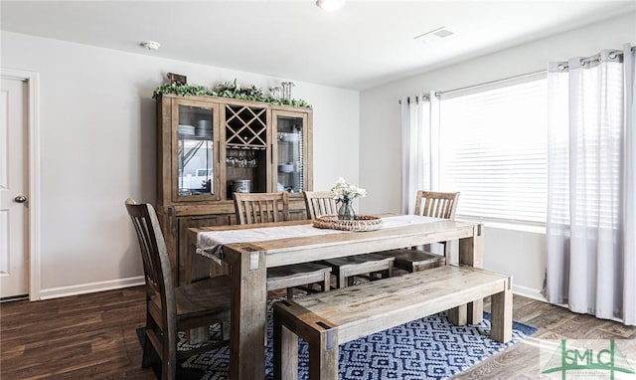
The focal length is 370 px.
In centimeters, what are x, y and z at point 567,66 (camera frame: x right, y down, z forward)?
(207, -103, 306)

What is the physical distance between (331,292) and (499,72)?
2.87m

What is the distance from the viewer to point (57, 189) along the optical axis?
3361 mm

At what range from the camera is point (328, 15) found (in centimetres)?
283

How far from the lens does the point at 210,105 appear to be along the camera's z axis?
12.0ft

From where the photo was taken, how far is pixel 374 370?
6.94ft

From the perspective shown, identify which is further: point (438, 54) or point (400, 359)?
point (438, 54)

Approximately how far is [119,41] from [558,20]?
3721mm

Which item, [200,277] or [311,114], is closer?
[200,277]

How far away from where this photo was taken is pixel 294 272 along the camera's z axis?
8.00ft

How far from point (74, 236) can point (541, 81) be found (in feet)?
14.9

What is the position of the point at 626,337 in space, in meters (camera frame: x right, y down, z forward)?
(2.11, 1.01, 2.52)

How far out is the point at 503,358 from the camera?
2.25 metres

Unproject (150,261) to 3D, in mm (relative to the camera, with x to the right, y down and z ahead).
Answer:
(-856, 363, 1888)

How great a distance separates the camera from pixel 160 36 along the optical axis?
10.6ft

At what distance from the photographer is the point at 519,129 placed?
350cm

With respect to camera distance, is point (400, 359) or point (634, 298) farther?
point (634, 298)

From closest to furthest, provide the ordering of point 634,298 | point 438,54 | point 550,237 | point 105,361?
1. point 105,361
2. point 634,298
3. point 550,237
4. point 438,54

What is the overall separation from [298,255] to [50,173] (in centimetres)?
275

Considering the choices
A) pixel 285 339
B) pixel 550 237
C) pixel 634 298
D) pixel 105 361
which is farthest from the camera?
pixel 550 237

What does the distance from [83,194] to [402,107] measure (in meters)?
3.56

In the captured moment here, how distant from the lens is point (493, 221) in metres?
3.78

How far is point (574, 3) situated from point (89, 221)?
4.41 metres
